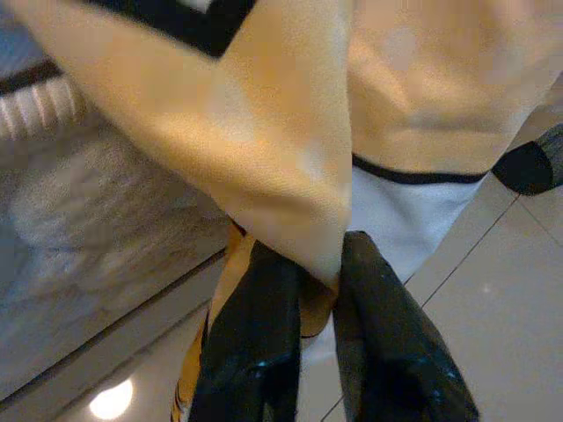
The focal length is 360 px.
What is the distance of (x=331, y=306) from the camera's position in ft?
0.27

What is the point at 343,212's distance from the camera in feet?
0.23

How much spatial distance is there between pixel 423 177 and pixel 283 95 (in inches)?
2.81

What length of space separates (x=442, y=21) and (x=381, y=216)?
2.41 inches

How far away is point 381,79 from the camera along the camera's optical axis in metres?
0.10

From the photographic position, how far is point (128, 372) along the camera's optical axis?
50.7 centimetres

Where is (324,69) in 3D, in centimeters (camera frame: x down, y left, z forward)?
(-2.4, -0.7, 6.0)

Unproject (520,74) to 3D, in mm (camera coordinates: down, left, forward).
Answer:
(-39, -67, 101)

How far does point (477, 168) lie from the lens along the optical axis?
4.73 inches

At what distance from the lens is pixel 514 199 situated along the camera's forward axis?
83.0cm

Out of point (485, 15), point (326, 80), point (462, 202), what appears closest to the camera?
point (326, 80)

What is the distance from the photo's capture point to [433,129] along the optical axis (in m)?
0.11

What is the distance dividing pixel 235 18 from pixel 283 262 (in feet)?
0.14

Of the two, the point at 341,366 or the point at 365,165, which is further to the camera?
the point at 365,165

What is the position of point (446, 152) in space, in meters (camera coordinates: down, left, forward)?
(-0.018, -0.051, 0.112)

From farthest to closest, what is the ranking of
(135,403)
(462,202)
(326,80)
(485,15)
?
(135,403) → (462,202) → (485,15) → (326,80)

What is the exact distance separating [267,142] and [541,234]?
37.71 inches

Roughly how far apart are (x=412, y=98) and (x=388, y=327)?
0.07m

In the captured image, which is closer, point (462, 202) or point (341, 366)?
point (341, 366)

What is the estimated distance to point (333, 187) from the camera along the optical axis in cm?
6.8

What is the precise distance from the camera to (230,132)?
60mm
